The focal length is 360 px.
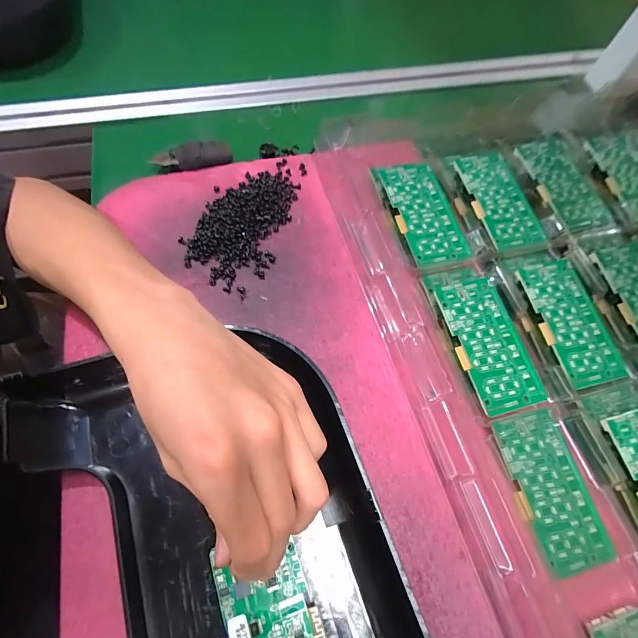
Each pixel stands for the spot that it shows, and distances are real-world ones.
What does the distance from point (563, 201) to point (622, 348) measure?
134mm

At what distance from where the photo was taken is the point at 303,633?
0.181 meters

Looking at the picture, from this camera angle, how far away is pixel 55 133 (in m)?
0.359

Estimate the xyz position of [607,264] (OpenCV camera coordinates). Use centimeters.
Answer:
(22.4, -4.1, 30.5)

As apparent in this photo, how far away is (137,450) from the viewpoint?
0.215 meters

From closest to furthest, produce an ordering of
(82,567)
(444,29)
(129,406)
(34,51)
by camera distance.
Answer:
(82,567) < (129,406) < (34,51) < (444,29)

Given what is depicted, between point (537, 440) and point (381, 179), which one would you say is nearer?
point (537, 440)

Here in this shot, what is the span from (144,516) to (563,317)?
31.6 centimetres

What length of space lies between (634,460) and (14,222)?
43.4cm

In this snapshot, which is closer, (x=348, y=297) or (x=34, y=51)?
(x=348, y=297)

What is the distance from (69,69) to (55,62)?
1.5cm

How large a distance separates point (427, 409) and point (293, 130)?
0.295 metres

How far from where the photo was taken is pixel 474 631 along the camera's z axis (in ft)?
0.658

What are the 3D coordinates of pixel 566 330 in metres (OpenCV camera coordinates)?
(0.177, 0.010, 0.275)

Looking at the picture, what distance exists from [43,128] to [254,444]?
1.369 ft

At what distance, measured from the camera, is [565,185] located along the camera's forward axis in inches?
13.51

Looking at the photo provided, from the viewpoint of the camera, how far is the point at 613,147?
36.9cm

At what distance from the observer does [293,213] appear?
31.9 centimetres

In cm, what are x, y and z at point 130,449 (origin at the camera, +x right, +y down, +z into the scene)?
(-12.2, 8.4, 21.4)

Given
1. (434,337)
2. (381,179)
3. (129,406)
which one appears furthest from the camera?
(381,179)

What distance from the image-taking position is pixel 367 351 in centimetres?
26.7

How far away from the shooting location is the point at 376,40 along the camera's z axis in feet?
3.460

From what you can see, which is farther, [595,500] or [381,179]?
[381,179]
